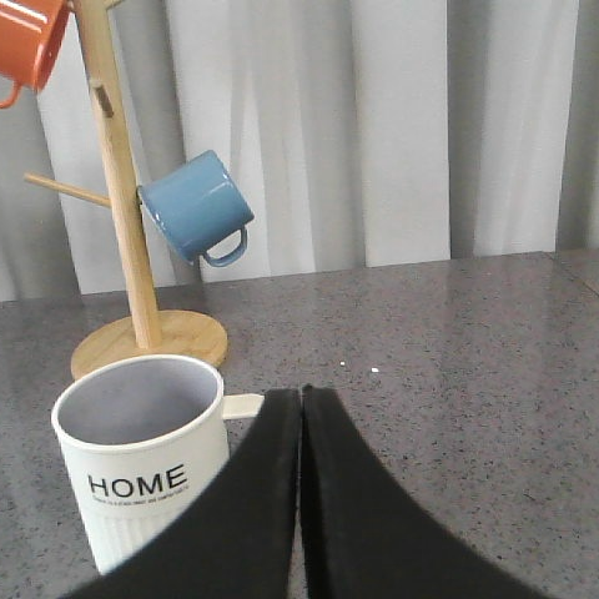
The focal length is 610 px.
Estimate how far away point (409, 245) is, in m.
0.661
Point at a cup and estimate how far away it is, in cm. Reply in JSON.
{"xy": [140, 423], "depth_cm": 34.7}
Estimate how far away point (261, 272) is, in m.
0.663
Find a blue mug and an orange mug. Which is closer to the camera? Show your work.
Blue mug: pixel (195, 205), depth ~ 46.1 cm
Orange mug: pixel (9, 36), depth ~ 39.9 cm
Depths: 39.9 < 46.1
Closer to the camera: orange mug
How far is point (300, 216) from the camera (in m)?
0.643
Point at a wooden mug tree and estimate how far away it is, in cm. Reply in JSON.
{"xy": [150, 330], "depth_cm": 51.4}
